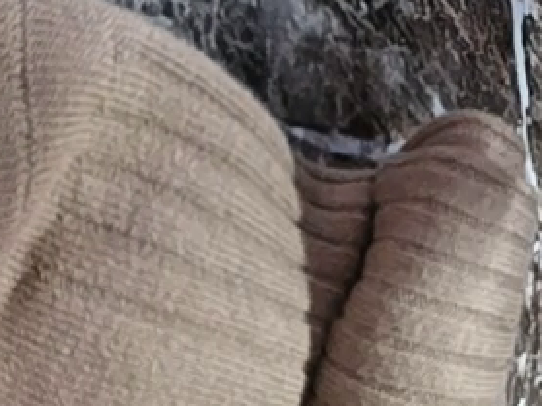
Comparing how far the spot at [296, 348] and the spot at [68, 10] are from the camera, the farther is the spot at [296, 348].
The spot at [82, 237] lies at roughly 75 millimetres from the camera.
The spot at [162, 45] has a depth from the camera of 79 millimetres.
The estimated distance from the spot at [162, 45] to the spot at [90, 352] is 37 millimetres.
